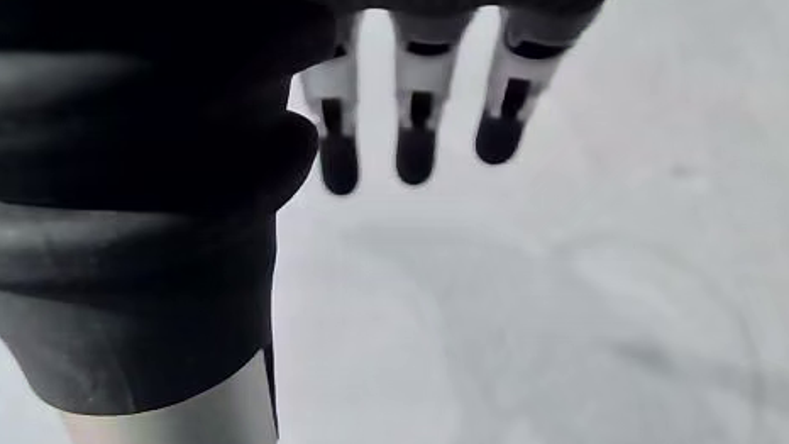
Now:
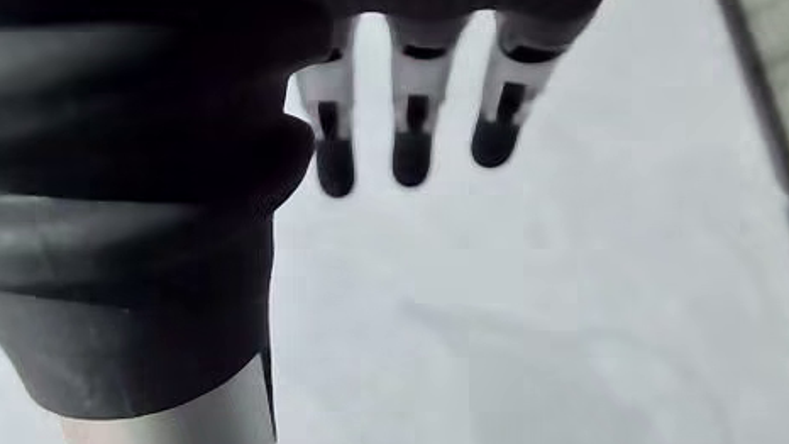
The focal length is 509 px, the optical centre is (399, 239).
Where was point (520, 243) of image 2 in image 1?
[670, 204]
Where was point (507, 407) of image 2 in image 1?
[617, 385]
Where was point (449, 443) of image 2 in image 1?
[550, 410]
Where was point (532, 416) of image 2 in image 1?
[642, 399]
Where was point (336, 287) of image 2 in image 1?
[462, 215]
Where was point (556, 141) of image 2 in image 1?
[736, 91]
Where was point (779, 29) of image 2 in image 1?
out of view
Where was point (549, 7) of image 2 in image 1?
on the gripper
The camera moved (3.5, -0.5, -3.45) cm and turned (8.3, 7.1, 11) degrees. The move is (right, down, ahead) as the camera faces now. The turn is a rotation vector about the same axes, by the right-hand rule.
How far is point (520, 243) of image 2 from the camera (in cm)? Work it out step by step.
Same point in image 1: (670, 204)
Lens distortion: small
With the camera's turn undone = (670, 204) rotated by (-8.3, -7.1, -11) degrees = (589, 235)
Parallax in x = 589 - 520 = 69 px
Pixels from centre = 589 - 399 = 190 px
Depth = (focal length * move right - pixels from centre * move ahead) / parallax = (509 * 3.5 - 190 * (-3.45)) / 69 = (1781.5 - (-655.5)) / 69 = 2437 / 69 = 35.3 cm
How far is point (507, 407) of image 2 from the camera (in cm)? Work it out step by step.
Same point in image 1: (617, 385)
Lens distortion: small
With the camera's turn undone = (617, 385) rotated by (-8.3, -7.1, -11) degrees = (585, 420)
Parallax in x = 585 - 507 = 78 px
Pixels from centre = 585 - 399 = 186 px
Depth = (focal length * move right - pixels from centre * move ahead) / parallax = (509 * 3.5 - 186 * (-3.45)) / 78 = (1781.5 - (-641.7)) / 78 = 2423.2 / 78 = 31.1 cm
